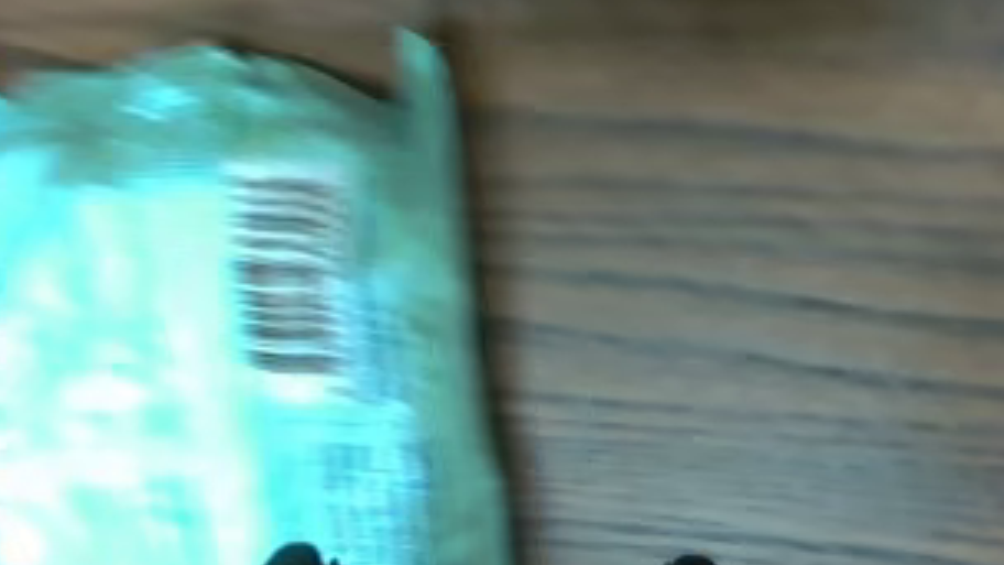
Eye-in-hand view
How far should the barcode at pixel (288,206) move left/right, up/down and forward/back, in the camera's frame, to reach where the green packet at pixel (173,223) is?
13 mm left, 2 mm down and 1 mm forward
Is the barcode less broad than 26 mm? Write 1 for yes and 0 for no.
1
